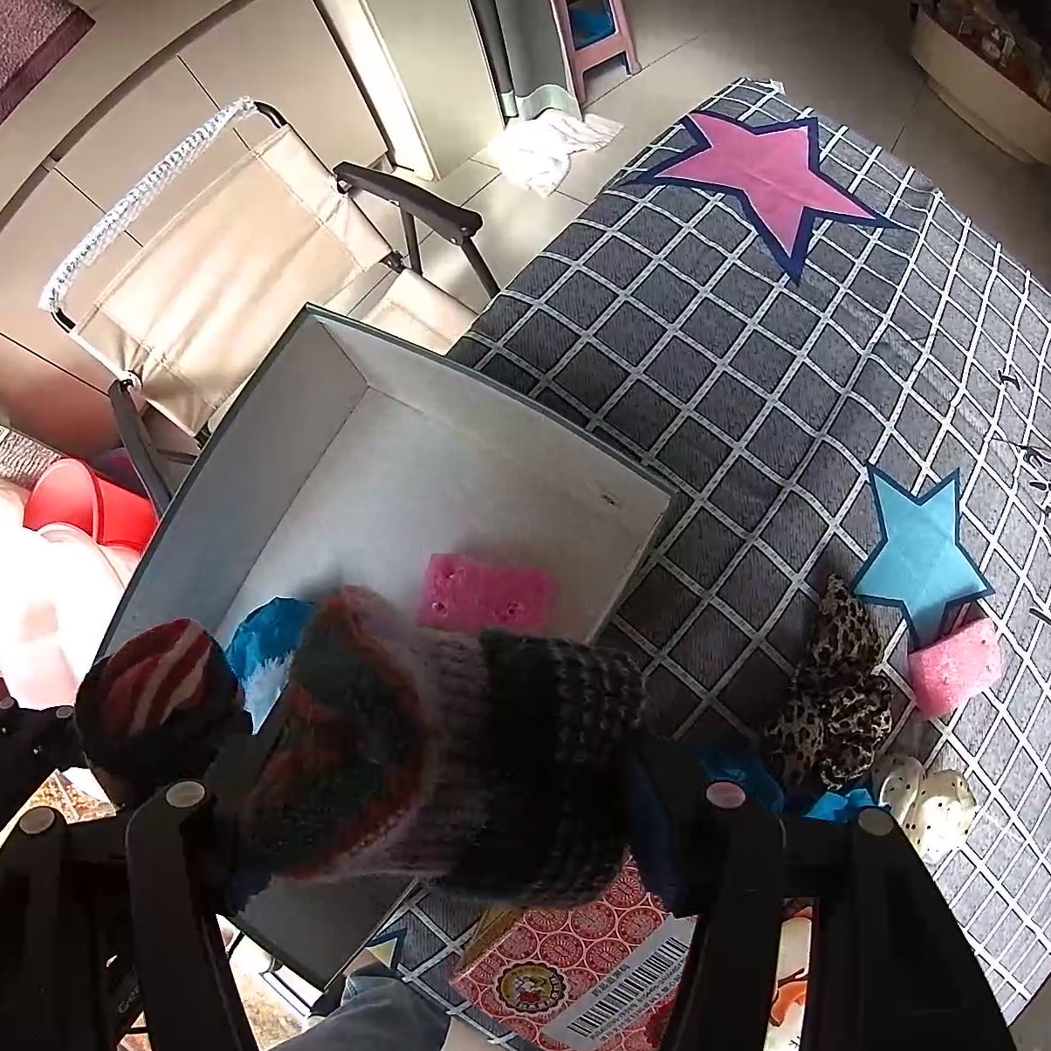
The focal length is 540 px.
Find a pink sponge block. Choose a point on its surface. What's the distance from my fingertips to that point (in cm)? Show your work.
Where the fingertips would meet: pixel (461, 697), depth ≈ 12.9 cm
Pink sponge block: pixel (468, 597), depth ≈ 28.2 cm
Forward = object depth - fingertip depth = 28.2 - 12.9 = 15.3 cm
Right of the fingertips ≈ 0.5 cm
Down from the fingertips ≈ -1.1 cm
Straight-line distance = √(forward² + right² + down²) = √(15.3² + 0.5² + (-1.1)²) = 15.3 cm
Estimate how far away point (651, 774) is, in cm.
8.3
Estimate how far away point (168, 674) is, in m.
0.142
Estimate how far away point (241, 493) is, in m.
0.285
